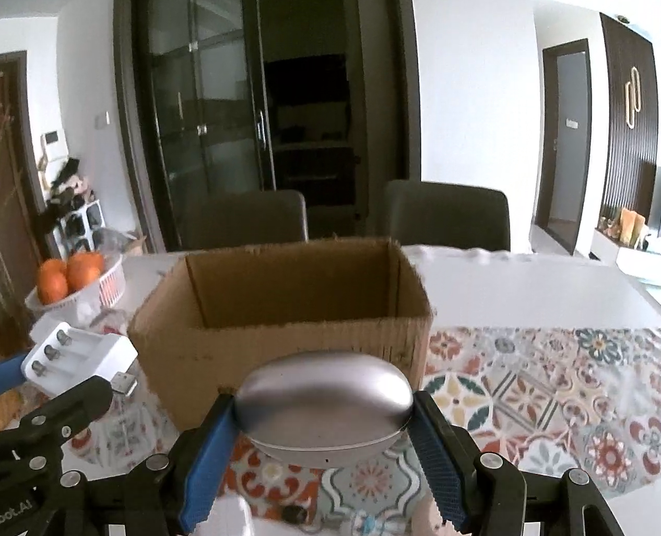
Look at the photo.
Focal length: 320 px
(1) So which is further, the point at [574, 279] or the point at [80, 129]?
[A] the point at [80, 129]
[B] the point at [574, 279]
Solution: A
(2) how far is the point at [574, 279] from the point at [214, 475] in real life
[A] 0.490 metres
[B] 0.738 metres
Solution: B
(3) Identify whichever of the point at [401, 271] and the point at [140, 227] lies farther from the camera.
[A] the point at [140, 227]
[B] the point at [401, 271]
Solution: A
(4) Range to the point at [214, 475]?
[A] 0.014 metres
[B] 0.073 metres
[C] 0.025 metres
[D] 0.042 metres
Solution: B
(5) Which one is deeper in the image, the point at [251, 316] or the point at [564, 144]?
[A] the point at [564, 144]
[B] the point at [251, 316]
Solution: A
